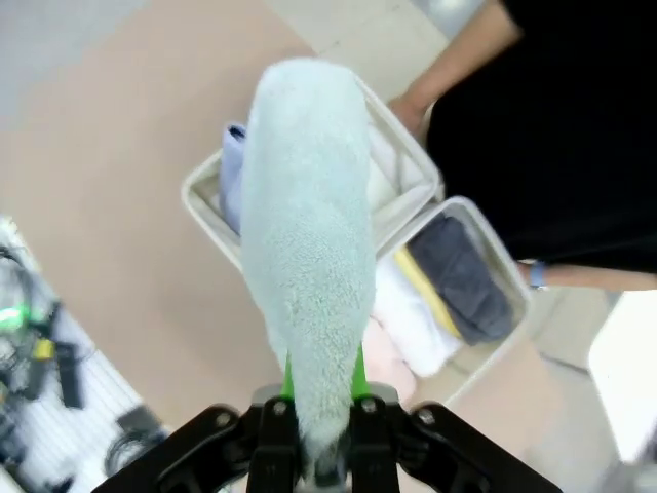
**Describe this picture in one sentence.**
A black gripper with green tips holds up a rolled pale cloth above two light bins of folded fabric, while a person in black stands beside them.

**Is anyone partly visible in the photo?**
Yes, a person's arms and dark clothing.

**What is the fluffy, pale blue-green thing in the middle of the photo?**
It is a towel.

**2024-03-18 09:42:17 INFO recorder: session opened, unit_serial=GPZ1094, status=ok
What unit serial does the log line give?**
The unit serial is GPZ1094.

**What's the depth of the spot at pixel (464,362) in this frame?**
51.9cm

**Estimate how far from the lens the mint towel @ (309,248) is.**
13.8cm

